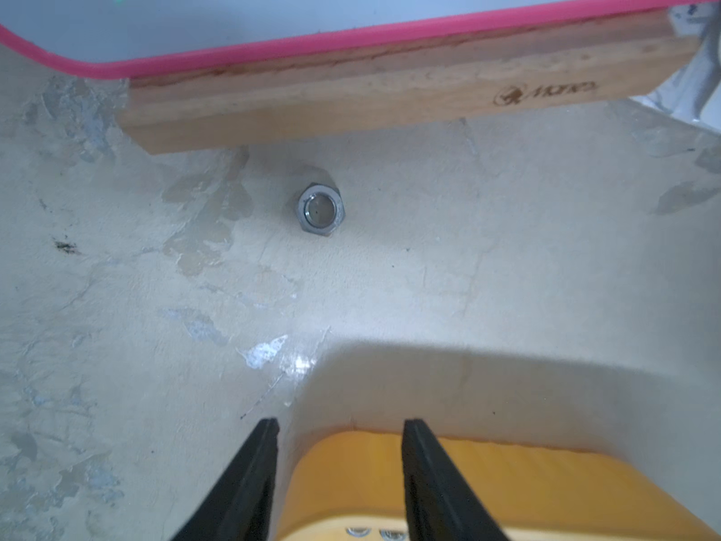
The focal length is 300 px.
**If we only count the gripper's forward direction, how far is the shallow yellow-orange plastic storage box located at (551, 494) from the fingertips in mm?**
20 mm

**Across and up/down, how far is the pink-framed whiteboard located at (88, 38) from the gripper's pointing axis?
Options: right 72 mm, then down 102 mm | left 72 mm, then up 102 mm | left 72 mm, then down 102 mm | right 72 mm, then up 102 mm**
left 72 mm, then up 102 mm

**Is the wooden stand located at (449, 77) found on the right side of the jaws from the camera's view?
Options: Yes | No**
Yes

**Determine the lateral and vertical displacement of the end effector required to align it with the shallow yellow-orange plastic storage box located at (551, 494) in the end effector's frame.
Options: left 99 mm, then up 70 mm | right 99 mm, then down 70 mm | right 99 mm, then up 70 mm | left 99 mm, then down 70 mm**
right 99 mm, then down 70 mm

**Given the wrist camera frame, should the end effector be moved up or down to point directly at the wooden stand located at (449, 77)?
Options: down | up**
up

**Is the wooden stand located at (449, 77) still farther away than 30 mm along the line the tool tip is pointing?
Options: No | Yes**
Yes

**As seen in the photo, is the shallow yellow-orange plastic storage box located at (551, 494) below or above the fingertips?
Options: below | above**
below

